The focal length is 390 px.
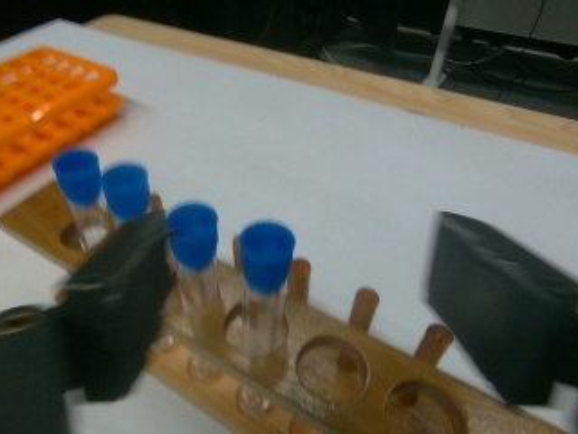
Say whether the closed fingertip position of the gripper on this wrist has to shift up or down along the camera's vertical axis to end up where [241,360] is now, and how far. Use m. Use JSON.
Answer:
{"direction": "down", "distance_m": 0.042}

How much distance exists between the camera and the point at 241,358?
0.432 feet

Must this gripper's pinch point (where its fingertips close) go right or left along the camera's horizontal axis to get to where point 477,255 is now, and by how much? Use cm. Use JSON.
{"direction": "right", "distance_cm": 3.5}

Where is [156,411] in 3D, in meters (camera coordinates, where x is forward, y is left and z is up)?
(0.198, 0.069, -0.101)

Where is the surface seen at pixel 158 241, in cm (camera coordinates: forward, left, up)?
(7.9, 2.7, -0.5)

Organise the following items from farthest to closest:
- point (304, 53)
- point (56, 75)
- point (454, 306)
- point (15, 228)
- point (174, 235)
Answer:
point (304, 53)
point (56, 75)
point (15, 228)
point (174, 235)
point (454, 306)

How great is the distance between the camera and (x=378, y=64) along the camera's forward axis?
184.3 centimetres

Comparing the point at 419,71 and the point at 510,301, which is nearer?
the point at 510,301

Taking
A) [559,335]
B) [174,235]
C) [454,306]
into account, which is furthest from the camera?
[174,235]

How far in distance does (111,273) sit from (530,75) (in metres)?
2.087

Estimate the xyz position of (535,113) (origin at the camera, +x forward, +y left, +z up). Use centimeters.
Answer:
(43.3, -25.9, 11.0)

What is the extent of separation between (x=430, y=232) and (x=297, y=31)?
1.562 m

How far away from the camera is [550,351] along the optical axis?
6.5 centimetres

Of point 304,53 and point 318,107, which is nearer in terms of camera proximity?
point 318,107

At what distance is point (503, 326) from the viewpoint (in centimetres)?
7.2

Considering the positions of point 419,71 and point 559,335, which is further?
point 419,71

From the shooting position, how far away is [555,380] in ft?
0.222

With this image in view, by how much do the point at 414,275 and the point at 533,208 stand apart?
118 mm

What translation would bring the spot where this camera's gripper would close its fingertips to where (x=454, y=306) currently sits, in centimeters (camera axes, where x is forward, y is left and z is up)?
(-2.8, -3.4, -1.2)

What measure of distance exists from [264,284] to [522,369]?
6.6cm

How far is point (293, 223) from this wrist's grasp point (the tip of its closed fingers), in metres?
0.178

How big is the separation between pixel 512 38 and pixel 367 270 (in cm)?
202.3

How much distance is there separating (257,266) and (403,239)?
19.3cm

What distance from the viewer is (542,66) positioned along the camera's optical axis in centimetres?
180.7

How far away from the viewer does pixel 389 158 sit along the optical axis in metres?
0.345

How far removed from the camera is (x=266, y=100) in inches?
16.24

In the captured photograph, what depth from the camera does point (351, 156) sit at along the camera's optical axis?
34.7 cm
